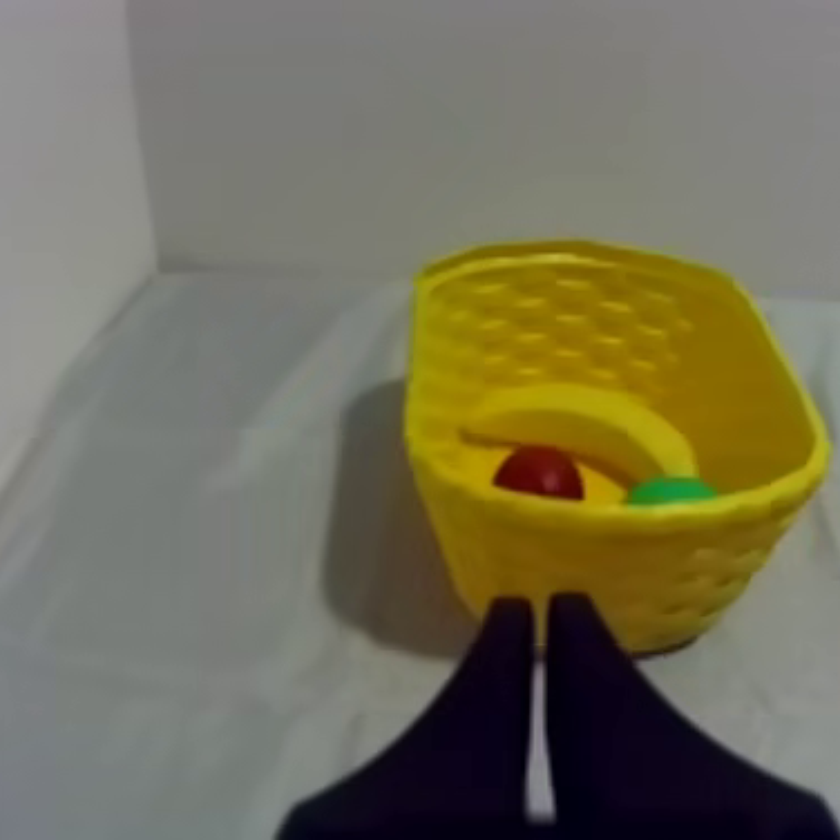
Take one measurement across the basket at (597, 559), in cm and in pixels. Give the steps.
Actual size ≈ 18.4 cm
Opposite edges: (406, 431), (827, 463)
Apparent size = sqrt((827 - 406)^2 + (463 - 431)^2) = 422 px
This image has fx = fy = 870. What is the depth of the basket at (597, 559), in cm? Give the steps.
Depth = focal length * actual size / apparent size = 870 * 18.4 / 422 = 37.9 cm
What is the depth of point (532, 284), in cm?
51.8
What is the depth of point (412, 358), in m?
0.419
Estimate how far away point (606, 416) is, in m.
0.517
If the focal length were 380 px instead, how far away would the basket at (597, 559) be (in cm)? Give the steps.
Depth = focal length * actual size / apparent size = 380 * 18.4 / 422 = 16.6 cm
